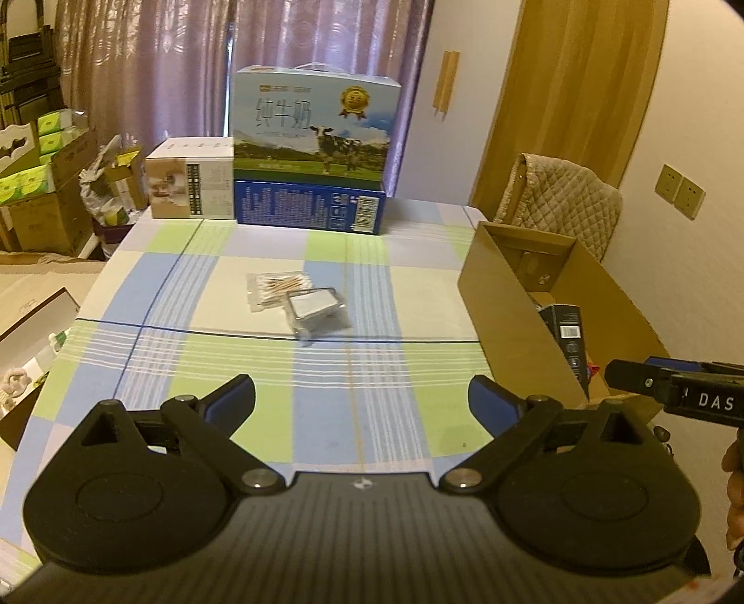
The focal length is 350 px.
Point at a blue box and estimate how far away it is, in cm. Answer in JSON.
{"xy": [272, 204], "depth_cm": 61.4}
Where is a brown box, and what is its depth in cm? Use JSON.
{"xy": [512, 353], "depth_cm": 39.5}
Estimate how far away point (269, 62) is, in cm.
123.8
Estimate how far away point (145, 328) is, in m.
0.41
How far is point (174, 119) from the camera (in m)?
1.32
